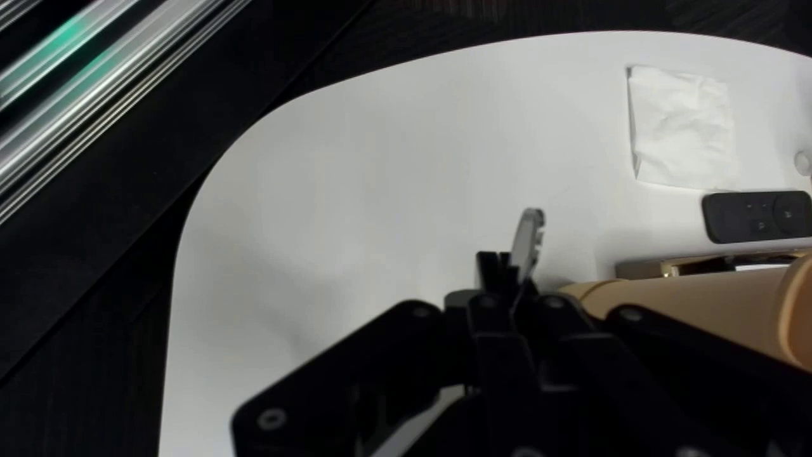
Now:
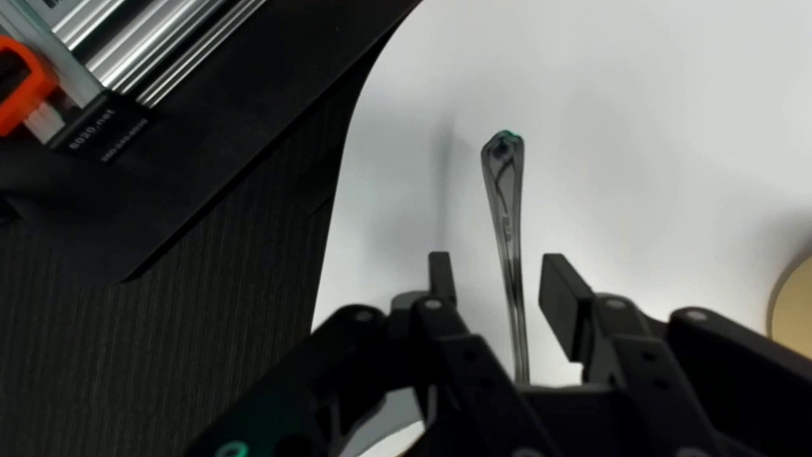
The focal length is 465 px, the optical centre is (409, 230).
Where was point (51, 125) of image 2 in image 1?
out of view
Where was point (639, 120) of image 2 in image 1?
[415, 221]
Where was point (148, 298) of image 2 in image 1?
out of view
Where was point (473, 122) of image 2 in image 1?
[289, 238]
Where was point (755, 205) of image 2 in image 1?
hidden
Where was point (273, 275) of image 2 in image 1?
[92, 399]
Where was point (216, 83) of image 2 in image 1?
[29, 233]
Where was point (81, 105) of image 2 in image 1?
out of view
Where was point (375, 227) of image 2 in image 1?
[213, 342]
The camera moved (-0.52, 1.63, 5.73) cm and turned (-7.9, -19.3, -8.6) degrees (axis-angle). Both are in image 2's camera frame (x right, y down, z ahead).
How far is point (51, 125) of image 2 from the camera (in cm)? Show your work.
Match in image 1: out of view, so can't triangulate
Estimated depth ≈ 20.7 cm
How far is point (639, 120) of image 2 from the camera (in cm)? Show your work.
Match in image 1: (415, 221)
Lens distortion: small
Corrected for the turn = (415, 221) rotated by (7.9, 19.3, 8.6) degrees = (586, 167)
Disparity in x = 586 − 639 = -53 px
Pixels from centre = 586 − 409 = 177 px
Depth = (focal length × move right − pixels from centre × move ahead) ÷ disparity = (465 × (-0.52) − 177 × 5.73) ÷ (-53) = (-241.8 − 1014.21) ÷ (-53) = -1256.01 ÷ (-53) = 23.7 cm
